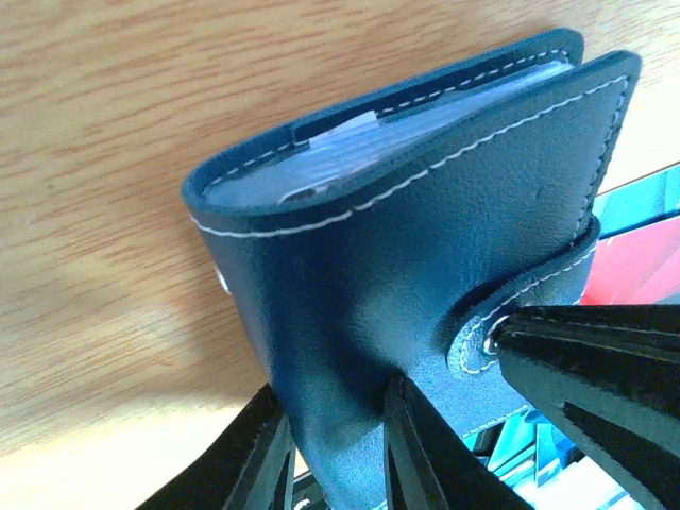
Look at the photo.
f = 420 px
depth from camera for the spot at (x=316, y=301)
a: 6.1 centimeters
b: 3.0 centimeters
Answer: a
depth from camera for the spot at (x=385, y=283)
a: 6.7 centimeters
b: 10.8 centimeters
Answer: a
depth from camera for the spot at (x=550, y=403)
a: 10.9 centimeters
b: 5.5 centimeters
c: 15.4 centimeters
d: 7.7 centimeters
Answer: d
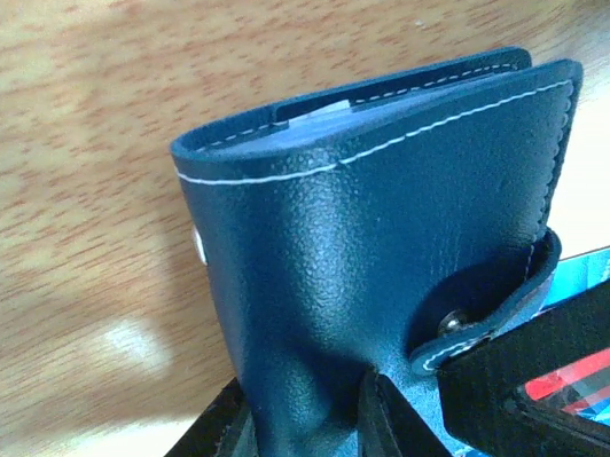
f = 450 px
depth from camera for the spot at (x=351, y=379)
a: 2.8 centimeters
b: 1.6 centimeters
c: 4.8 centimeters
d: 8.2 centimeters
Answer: d
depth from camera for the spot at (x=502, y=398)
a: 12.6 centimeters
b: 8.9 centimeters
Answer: b
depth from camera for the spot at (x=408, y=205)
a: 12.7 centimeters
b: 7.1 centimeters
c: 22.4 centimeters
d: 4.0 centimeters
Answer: b
